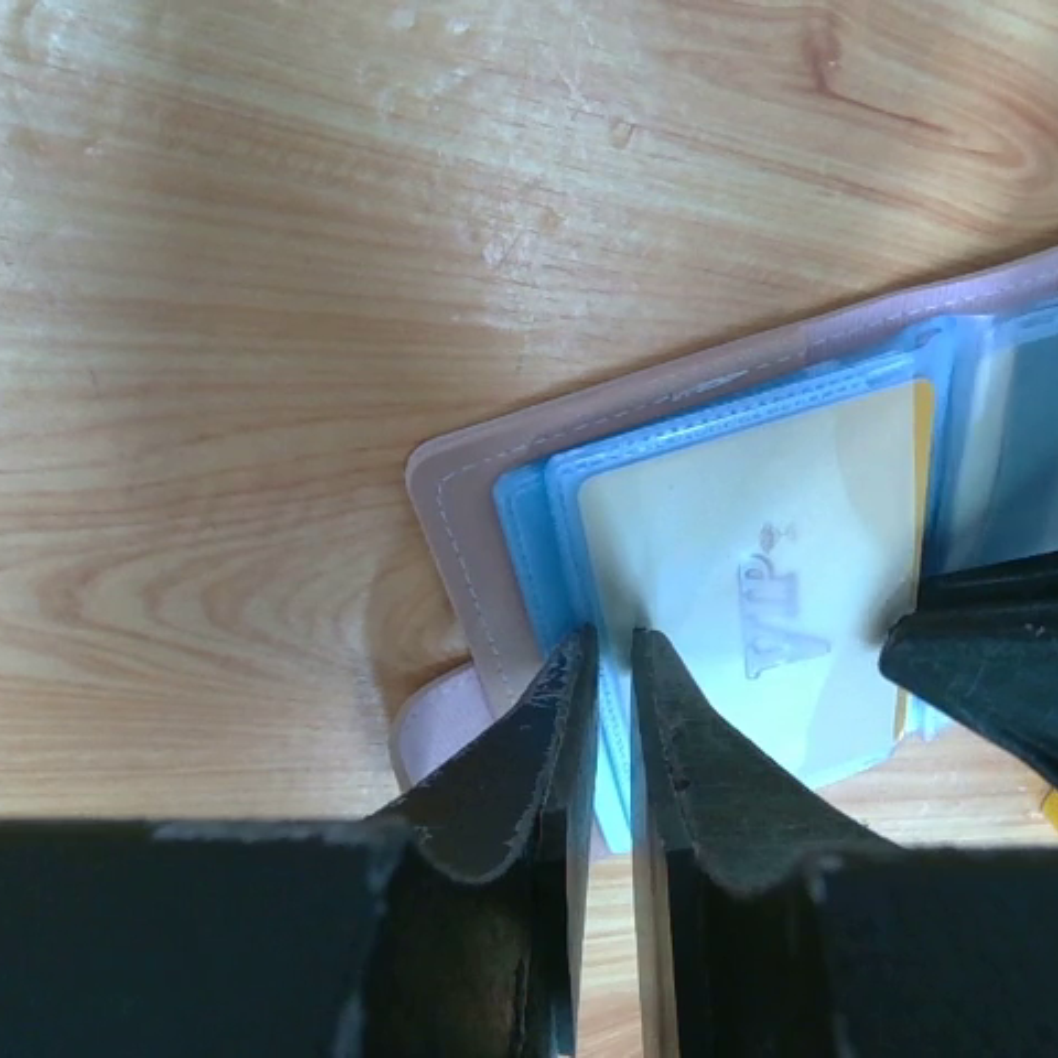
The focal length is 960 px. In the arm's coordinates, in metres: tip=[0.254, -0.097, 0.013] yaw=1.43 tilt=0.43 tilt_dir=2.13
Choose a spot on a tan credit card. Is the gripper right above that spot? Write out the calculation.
Tan credit card: at (750, 530)
Spot straight below the gripper: (594, 616)
Gap right in the image ≈ 0.022 m
Gap up in the image ≈ 0.019 m
Image right, in the arm's axes = (cos(yaw), sin(yaw)) = (cos(1.43), sin(1.43)) = (0.140, 0.990)
Image up, in the arm's axes = (-sin(yaw), cos(yaw)) = (-0.990, 0.140)
Move = gap right × image right + gap up × image up = 0.022 × (0.140, 0.990) + 0.019 × (-0.990, 0.140) = (-0.016, 0.024) m
Goal = tip + move = (0.254, -0.097) + (-0.016, 0.024) = (0.238, -0.073) m
Distance to move = √((-0.016)² + 0.024²) = 0.029 m
Lined up (within 0.02 m)? 0.029 ≥ 0.02, so no
